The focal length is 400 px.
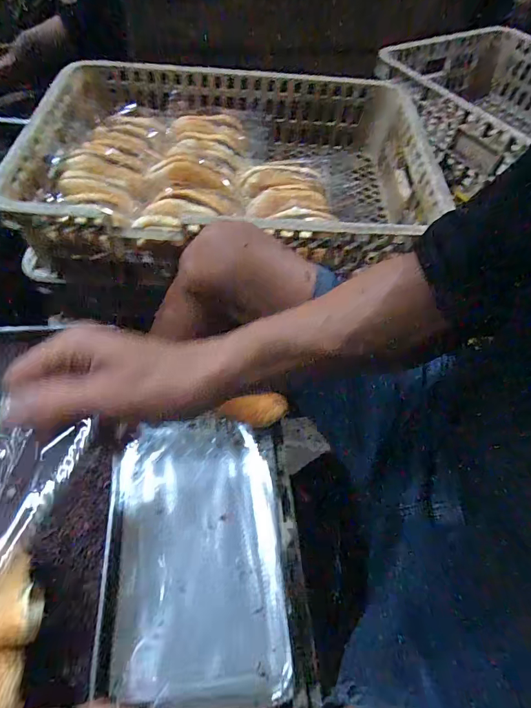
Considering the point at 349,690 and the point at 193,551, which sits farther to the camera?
the point at 193,551

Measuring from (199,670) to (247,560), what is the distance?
99 millimetres

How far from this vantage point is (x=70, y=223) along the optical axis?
19.64 inches

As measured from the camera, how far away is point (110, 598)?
390mm

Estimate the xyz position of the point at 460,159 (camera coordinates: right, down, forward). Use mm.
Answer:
(354, -358, 752)

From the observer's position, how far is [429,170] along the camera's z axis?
598mm

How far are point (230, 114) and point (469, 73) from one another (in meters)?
0.62

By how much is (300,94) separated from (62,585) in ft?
2.69

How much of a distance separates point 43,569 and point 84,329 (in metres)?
0.27

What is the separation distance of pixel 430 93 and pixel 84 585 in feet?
3.05

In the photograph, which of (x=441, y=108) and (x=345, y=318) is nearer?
(x=345, y=318)

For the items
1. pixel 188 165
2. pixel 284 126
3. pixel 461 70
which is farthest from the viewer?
pixel 461 70

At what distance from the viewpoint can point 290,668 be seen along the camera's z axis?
1.232 ft

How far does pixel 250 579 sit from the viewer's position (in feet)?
1.37

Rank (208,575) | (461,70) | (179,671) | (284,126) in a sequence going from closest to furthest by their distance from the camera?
(179,671) < (208,575) < (284,126) < (461,70)

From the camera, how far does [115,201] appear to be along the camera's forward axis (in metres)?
0.58

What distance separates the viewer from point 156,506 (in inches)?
17.21

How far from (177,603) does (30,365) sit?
30.1cm

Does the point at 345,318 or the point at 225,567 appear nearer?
the point at 345,318

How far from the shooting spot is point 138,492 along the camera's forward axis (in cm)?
43.7

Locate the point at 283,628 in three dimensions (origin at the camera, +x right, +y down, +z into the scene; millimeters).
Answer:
(16, 261, 396)

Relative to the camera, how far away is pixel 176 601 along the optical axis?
39.9 cm

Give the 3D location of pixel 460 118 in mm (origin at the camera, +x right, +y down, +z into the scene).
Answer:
(342, -419, 723)
